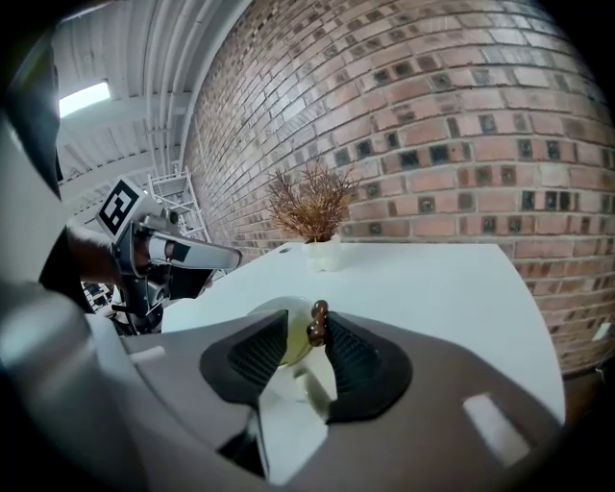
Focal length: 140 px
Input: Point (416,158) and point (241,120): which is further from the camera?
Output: point (241,120)
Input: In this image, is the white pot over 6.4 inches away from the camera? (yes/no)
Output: yes
